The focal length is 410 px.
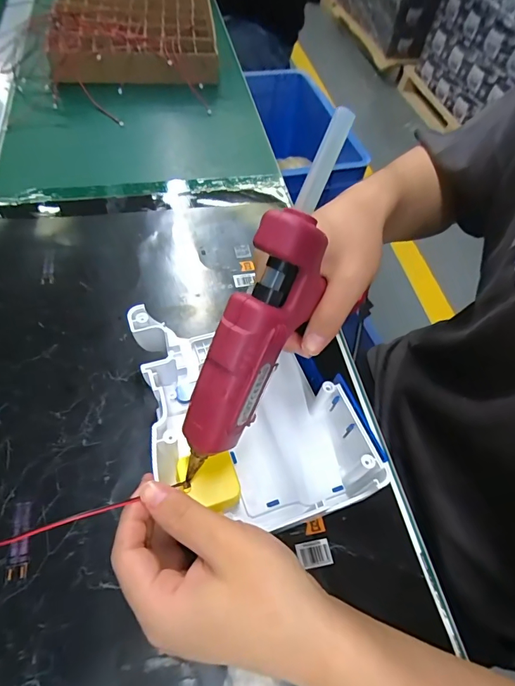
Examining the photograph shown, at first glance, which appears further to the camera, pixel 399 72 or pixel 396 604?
pixel 399 72

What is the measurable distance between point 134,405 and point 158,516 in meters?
0.128

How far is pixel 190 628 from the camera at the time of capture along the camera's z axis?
0.191 meters

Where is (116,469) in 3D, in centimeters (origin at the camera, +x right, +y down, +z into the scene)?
(-10.7, 9.5, 30.6)

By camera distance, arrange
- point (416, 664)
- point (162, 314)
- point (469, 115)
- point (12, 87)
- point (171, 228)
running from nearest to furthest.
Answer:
point (416, 664)
point (162, 314)
point (171, 228)
point (12, 87)
point (469, 115)

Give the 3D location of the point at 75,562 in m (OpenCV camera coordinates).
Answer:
(-0.121, 0.146, 0.271)

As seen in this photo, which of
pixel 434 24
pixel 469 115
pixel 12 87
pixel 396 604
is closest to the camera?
pixel 396 604

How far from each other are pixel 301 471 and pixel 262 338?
13.2 centimetres

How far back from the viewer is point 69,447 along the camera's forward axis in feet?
1.019

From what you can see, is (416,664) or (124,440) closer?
(416,664)

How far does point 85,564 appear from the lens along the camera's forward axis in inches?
10.66

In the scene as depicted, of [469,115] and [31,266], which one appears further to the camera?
[469,115]

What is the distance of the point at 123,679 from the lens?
241 mm

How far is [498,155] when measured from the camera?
31.2cm

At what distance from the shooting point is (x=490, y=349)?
0.300 m

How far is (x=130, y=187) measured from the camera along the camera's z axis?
1.587 feet

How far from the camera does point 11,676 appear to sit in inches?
9.33

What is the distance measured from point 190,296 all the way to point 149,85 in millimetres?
418

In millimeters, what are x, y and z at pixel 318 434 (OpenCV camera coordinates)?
(48, 72, 324)

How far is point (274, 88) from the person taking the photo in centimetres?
100.6

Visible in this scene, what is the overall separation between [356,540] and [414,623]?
57 mm

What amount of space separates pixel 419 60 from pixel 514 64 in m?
0.691

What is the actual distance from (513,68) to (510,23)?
0.158 metres
